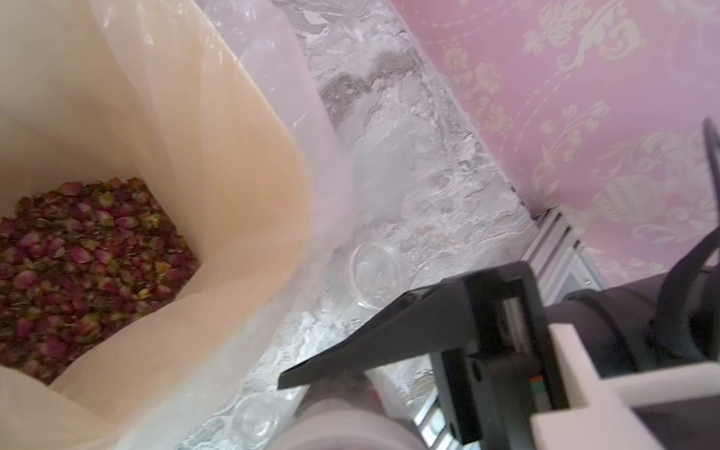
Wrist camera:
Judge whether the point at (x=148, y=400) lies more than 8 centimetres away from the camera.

Yep

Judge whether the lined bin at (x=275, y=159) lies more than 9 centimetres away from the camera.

Yep

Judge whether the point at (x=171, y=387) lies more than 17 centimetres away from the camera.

Nope

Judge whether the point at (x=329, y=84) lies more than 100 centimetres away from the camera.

Nope

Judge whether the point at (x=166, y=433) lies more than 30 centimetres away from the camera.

Nope

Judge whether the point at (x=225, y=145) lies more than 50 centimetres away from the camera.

Nope

